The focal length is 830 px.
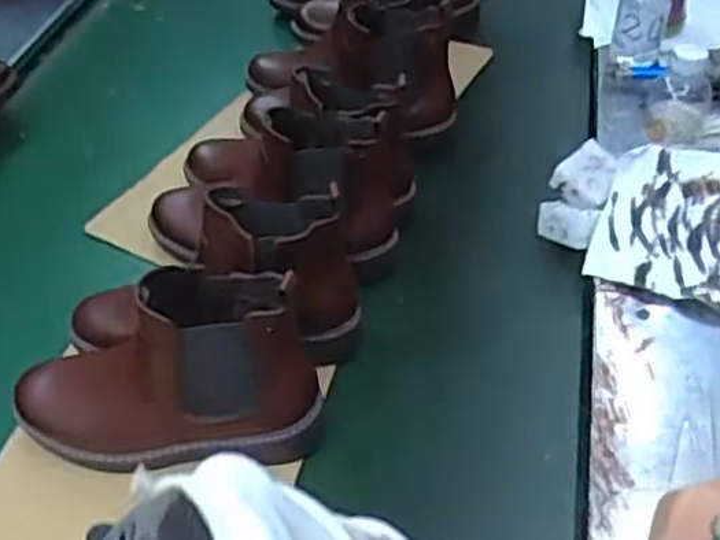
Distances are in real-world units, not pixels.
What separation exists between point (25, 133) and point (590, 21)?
0.75m

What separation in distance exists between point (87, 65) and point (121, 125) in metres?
0.11

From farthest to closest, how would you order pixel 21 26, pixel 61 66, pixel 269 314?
pixel 21 26, pixel 61 66, pixel 269 314

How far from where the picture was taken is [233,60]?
1503 millimetres

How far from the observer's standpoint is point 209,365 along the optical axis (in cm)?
60.8

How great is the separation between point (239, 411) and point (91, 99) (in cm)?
81.4

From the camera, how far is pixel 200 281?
0.62 metres

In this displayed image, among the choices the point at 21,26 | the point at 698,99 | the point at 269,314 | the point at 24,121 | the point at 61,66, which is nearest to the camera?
the point at 269,314

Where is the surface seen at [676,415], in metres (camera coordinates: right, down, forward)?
(0.252, 0.116, 0.657)

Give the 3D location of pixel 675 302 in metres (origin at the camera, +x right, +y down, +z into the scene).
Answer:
(0.282, 0.029, 0.738)

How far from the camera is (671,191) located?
30.26 inches

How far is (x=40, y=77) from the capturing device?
3.804 ft

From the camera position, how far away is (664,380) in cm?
68.4

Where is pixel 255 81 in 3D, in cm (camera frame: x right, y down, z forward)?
(-13.1, -23.6, 103.9)

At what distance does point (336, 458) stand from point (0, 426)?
32.2 cm

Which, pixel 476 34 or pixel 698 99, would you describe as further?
pixel 476 34

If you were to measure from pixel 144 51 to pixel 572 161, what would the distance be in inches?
32.02

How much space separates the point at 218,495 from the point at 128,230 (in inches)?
27.78

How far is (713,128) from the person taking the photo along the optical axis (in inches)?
34.97

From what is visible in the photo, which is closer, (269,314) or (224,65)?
(269,314)

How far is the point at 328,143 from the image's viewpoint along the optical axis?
2.491 ft

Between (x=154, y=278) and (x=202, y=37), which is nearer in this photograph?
(x=154, y=278)

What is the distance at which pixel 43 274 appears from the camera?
1034mm
